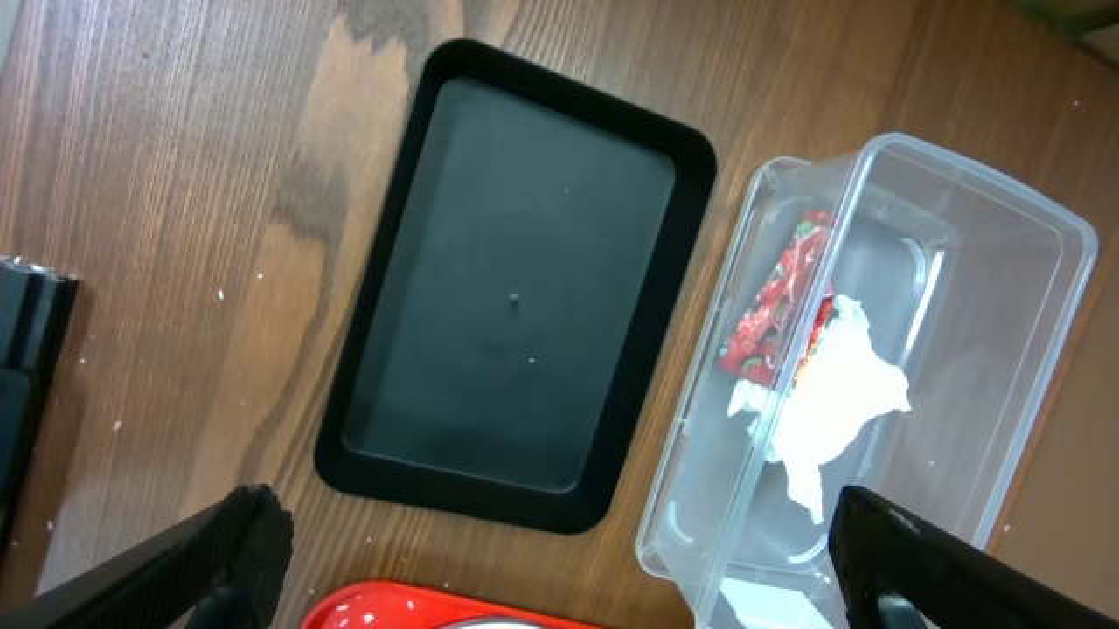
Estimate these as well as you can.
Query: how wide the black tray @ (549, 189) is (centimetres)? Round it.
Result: ~20 centimetres
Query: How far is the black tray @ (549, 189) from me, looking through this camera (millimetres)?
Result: ~370 millimetres
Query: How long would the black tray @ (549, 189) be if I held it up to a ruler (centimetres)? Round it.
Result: ~29 centimetres
